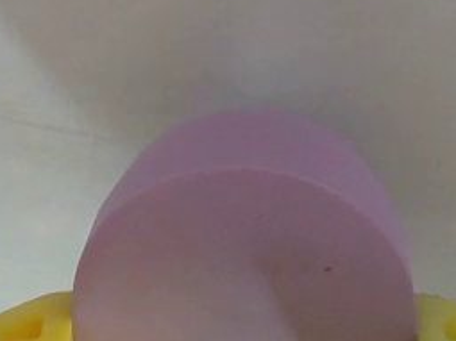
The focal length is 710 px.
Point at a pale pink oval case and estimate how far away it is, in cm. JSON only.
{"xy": [247, 307], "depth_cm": 7.7}
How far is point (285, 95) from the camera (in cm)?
10.9
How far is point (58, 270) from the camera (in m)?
0.12
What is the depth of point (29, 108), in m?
0.11
